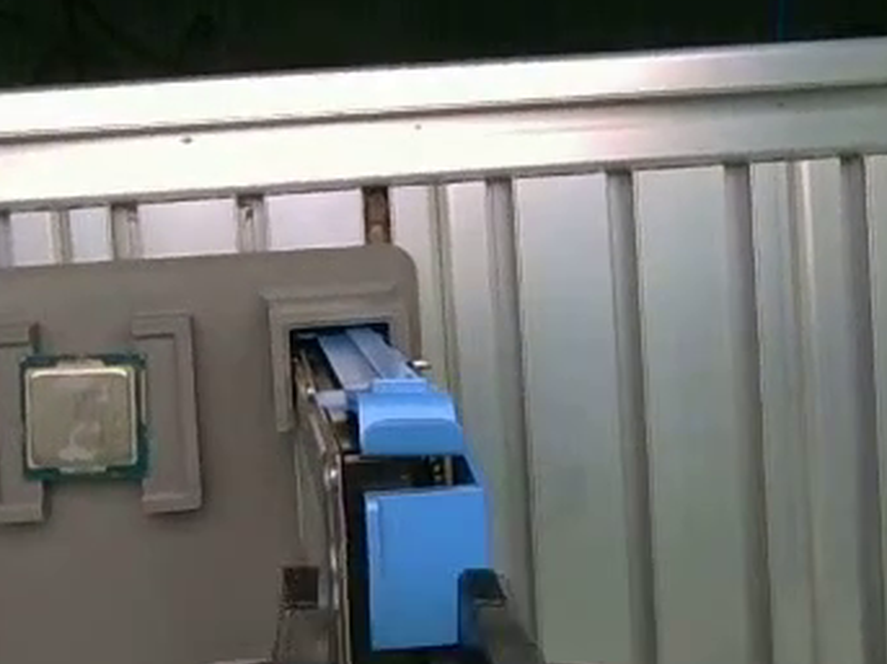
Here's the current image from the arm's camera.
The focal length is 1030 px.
- which direction does the processor chip need to be dragged to reach the disk, right or left?
- right
- Does the processor chip have a width below 20 mm? Return a boolean.
- false
- From the camera's viewpoint, does the disk sit closer or farther than the processor chip?
- closer
